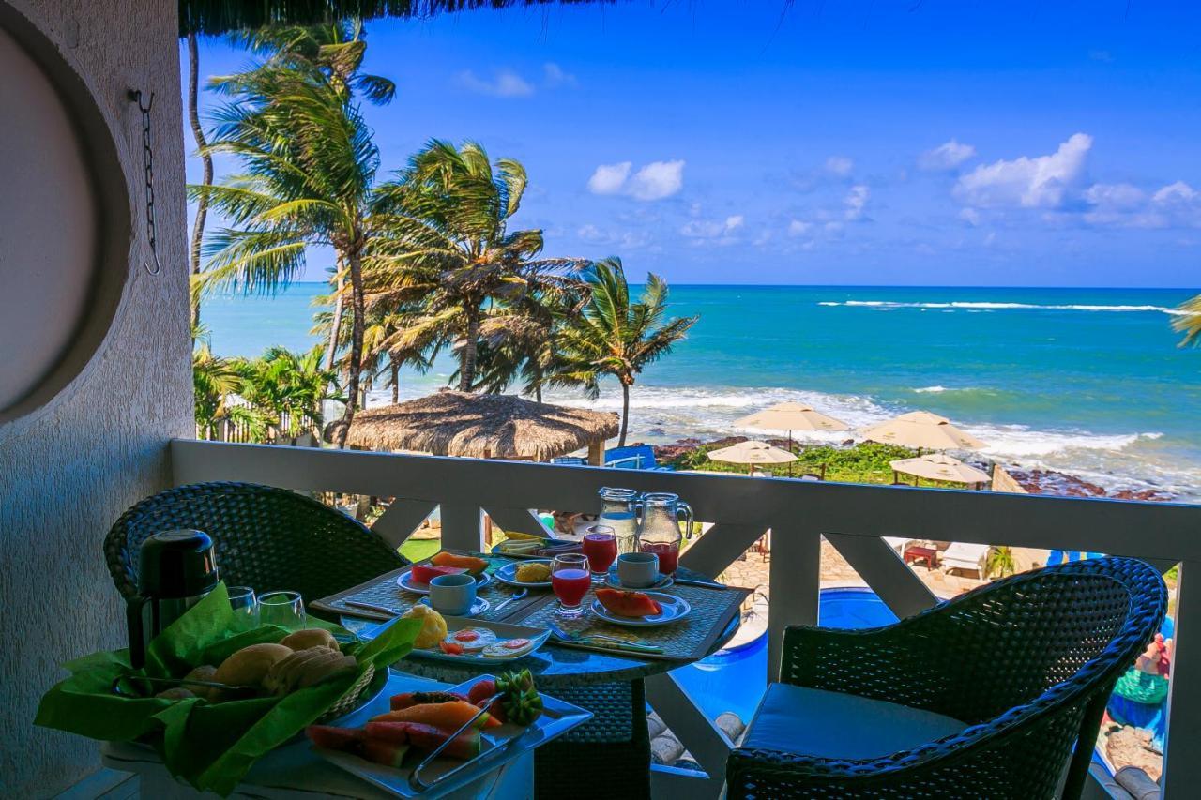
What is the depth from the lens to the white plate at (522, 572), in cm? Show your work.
Edge pixels: (494, 574), (551, 574)
Physical span across the line of sight ≈ 11.2 cm
Span in pixels = 551 - 494 = 57 px
Focal length ≈ 890 px
Depth = focal length * physical span / span in pixels = 890 * 11.2 / 57 = 174.9 cm
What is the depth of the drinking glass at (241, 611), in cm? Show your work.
Edge pixels: (239, 586), (250, 629)
Physical span across the line of sight ≈ 6.3 cm
Span in pixels = sqrt((250 - 239)^2 + (629 - 586)^2) = 44 px
Depth = focal length * physical span / span in pixels = 890 * 6.3 / 44 = 127.4 cm
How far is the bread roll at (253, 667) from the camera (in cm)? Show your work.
Edge pixels: (214, 679), (293, 651)
Physical span across the line of sight ≈ 10.2 cm
Span in pixels = sqrt((293 - 214)^2 + (679 - 651)^2) = 84 px
Depth = focal length * physical span / span in pixels = 890 * 10.2 / 84 = 108.1 cm
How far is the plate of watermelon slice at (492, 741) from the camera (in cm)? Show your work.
Edge pixels: (351, 775), (591, 713)
Physical span across the line of sight ≈ 28.3 cm
Span in pixels = sqrt((591 - 351)^2 + (775 - 713)^2) = 248 px
Depth = focal length * physical span / span in pixels = 890 * 28.3 / 248 = 101.6 cm
